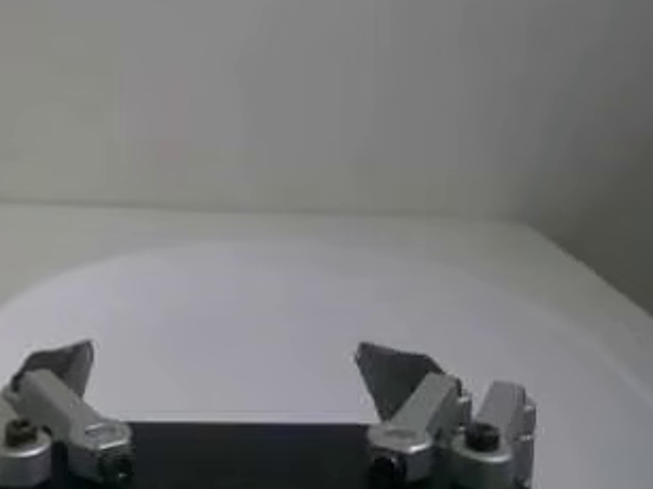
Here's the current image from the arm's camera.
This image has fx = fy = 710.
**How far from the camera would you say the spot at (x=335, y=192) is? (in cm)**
Maybe 66.5 centimeters.

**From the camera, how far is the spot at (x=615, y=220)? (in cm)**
Around 72.1 centimeters.

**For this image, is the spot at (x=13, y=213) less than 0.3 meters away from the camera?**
no

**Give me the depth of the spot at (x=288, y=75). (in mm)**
It's about 621 millimeters away.

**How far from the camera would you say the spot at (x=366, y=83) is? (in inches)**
25.1 inches or so.

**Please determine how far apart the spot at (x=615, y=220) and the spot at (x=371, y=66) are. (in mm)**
About 278 millimeters, straight-line.

